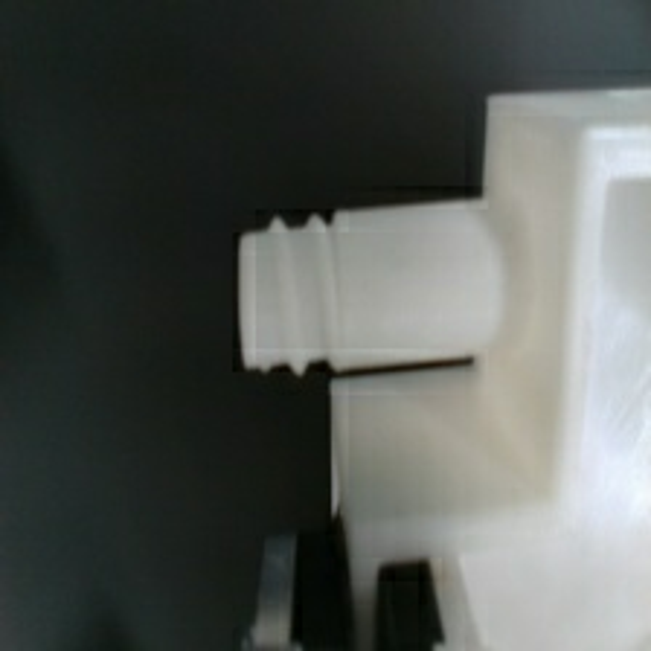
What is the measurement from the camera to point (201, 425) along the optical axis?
5.76 inches

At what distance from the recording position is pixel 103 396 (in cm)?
14.2

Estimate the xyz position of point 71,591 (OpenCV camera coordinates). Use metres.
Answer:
(-0.085, 0.050, 0.152)

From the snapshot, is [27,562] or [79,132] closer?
[79,132]

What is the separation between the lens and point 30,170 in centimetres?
12.8

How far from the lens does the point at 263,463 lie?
151 mm

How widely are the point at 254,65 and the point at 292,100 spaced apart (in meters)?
0.01

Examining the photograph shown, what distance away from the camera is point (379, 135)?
13.5 cm

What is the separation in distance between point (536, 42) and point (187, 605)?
150mm

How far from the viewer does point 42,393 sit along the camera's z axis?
0.14 metres

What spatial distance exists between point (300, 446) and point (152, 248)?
57 mm

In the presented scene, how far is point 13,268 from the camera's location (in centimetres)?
13.2

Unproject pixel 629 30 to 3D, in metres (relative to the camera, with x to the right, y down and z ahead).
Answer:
(0.090, -0.049, 0.138)

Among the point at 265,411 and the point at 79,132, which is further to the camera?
the point at 265,411

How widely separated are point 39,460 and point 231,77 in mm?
90

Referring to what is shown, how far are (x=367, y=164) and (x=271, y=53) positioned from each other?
33 mm

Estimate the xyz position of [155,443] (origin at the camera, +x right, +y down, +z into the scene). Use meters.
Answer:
(-0.055, 0.022, 0.146)

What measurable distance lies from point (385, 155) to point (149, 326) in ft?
0.25

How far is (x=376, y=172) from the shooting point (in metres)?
0.14

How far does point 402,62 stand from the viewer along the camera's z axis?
0.13 metres

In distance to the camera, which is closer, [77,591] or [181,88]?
[181,88]
